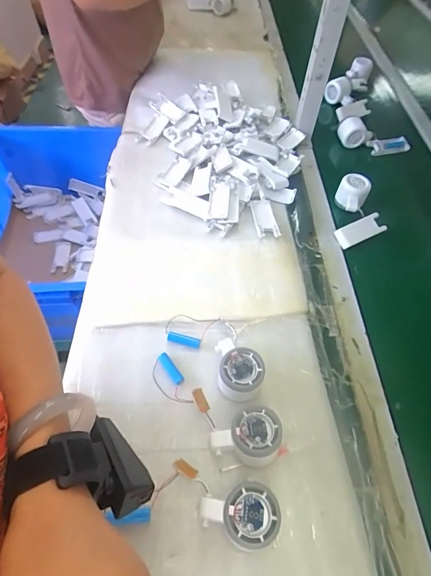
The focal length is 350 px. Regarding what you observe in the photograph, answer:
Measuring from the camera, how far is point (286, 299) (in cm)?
56.9

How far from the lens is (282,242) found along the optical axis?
65.1cm

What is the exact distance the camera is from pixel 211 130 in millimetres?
811

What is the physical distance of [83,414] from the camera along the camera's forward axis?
0.254m

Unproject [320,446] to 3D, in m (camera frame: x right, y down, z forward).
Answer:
(0.135, 0.203, 0.450)

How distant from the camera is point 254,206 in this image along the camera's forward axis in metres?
0.708

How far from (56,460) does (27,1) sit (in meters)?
2.815

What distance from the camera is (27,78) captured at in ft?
7.206

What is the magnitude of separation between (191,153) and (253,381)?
0.513m

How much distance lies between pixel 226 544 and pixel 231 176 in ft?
1.989

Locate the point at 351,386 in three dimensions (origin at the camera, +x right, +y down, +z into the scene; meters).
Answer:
(0.194, 0.141, 0.499)

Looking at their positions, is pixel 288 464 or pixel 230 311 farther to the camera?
pixel 230 311

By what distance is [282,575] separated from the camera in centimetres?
36.8

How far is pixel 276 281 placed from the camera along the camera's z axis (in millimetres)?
584

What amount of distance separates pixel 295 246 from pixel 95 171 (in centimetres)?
67.7

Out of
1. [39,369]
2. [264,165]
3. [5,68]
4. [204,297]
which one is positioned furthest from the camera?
[5,68]

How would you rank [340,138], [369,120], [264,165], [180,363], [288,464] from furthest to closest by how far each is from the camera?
[369,120] → [340,138] → [264,165] → [180,363] → [288,464]

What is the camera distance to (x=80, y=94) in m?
0.943

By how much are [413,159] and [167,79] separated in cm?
70.3

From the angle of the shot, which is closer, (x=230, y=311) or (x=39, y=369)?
(x=39, y=369)

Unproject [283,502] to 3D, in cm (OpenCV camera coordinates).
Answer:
(8.0, 25.1, 41.0)

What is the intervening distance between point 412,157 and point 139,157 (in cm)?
70.5

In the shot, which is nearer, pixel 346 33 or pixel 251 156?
pixel 251 156
